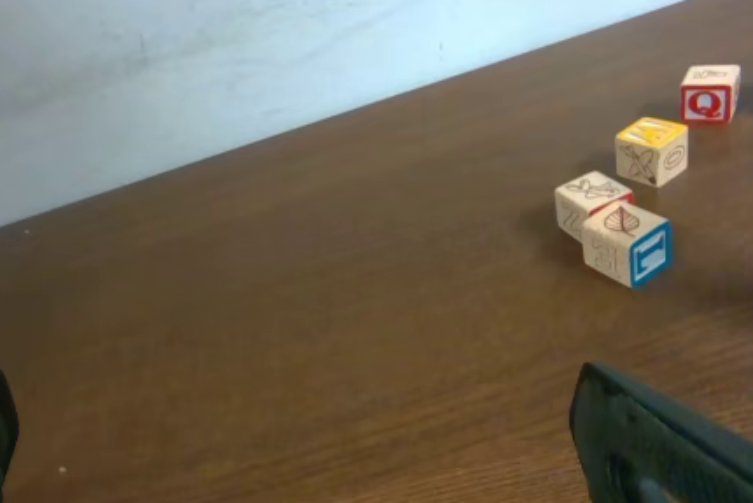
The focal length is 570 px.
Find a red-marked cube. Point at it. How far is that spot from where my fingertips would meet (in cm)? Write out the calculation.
Where the fingertips would meet: pixel (293, 397), depth: about 9.5 cm
Red-marked cube: pixel (710, 86), depth: about 38.6 cm
Forward = object depth - fingertip depth = 38.6 - 9.5 = 29.1 cm
Right of the fingertips: about 28.3 cm
Down from the fingertips: about -10.9 cm
Straight-line distance = sqrt(forward^2 + right^2 + down^2) = sqrt(29.1^2 + 28.3^2 + (-10.9)^2) = 42.0 cm
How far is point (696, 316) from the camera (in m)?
0.276
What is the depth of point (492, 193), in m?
0.416
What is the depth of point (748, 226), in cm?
31.0
